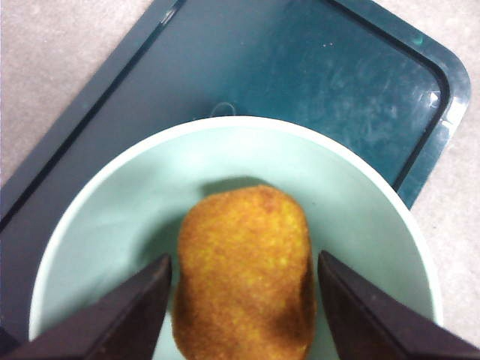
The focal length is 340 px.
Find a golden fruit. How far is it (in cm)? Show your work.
Position in the image: (244, 300)
Edges: (180, 272), (313, 272)
Size in the image = 313 − 180 = 133 px
Real size ≈ 4.9 cm
Distance = focal length × real size / size in the image = 340 × 4.9 / 133 = 12.5 cm
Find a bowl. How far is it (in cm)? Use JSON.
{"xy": [97, 217], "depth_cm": 11.4}
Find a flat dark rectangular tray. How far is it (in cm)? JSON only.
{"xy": [300, 67], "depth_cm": 18.0}
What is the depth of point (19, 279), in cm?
15.4
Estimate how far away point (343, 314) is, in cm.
9.8
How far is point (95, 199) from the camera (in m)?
0.108
